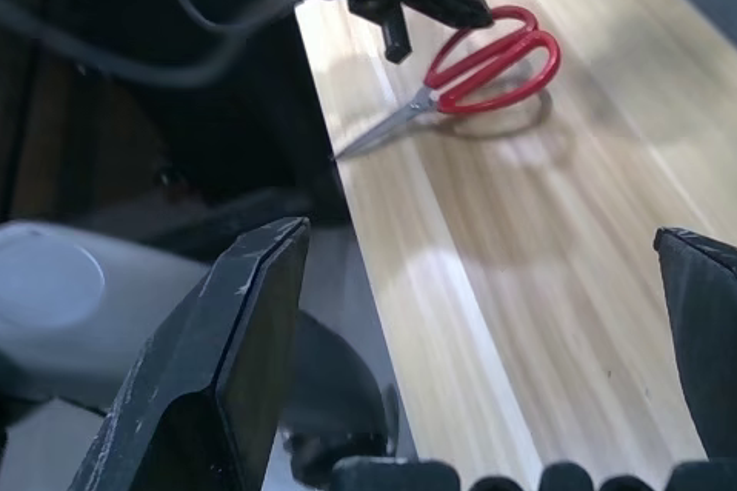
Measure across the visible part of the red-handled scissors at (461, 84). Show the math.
Real size ≈ 15.1 cm
Endpoints: (349, 154), (545, 32)
Size in pixels = √((545 − 349)² + (154 − 32)²) = 231 px
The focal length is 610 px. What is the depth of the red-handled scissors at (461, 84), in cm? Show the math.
Depth = focal length × real size / size in pixels = 610 × 15.1 / 231 = 39.9 cm
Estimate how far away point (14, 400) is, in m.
0.306
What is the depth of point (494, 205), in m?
0.367
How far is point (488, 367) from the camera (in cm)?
30.7
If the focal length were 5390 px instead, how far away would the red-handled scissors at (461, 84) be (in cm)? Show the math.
Depth = focal length × real size / size in pixels = 5390 × 15.1 / 231 = 352.3 cm
